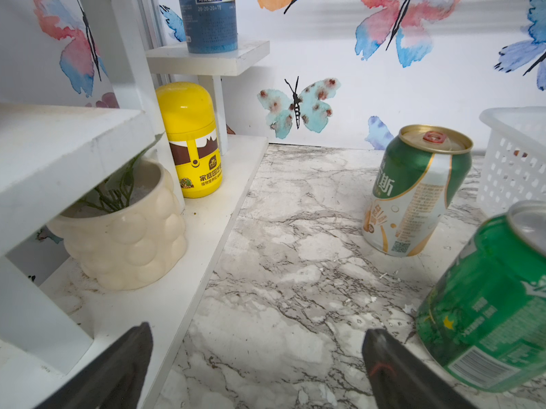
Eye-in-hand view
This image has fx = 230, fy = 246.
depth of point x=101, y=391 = 65 millimetres
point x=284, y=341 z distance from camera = 186 millimetres
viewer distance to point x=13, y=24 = 229 millimetres
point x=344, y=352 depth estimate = 183 millimetres
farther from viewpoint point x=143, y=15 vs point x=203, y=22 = Point x=143, y=15
